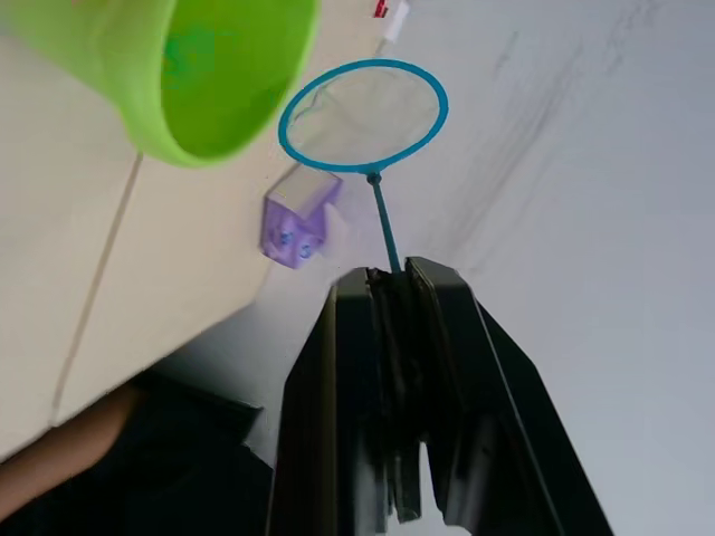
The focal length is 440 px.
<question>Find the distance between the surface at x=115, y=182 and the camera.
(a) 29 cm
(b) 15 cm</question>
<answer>(a) 29 cm</answer>
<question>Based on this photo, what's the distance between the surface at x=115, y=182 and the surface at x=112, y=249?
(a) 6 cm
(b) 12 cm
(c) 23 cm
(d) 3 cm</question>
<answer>(a) 6 cm</answer>
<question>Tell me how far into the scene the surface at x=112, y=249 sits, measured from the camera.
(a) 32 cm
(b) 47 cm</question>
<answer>(a) 32 cm</answer>
